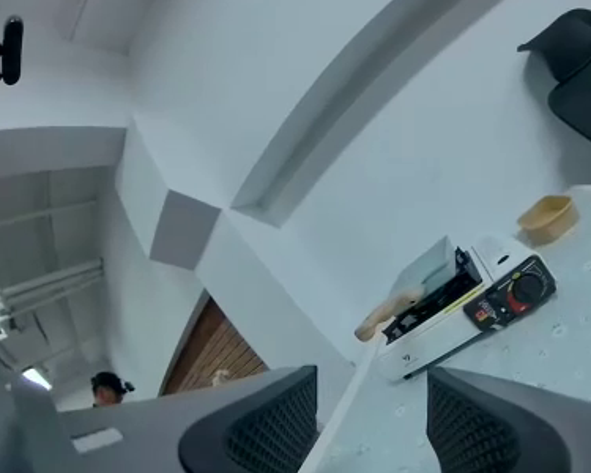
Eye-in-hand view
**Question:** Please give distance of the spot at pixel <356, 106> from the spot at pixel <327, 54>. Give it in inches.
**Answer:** approx. 7 in

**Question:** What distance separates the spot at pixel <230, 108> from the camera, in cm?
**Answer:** approx. 83 cm

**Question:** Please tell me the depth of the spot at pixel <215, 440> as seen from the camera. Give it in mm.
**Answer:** approx. 55 mm

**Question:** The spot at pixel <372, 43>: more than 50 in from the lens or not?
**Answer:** no

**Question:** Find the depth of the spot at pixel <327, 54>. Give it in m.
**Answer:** approx. 0.60 m

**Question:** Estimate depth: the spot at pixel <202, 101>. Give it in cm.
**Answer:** approx. 90 cm

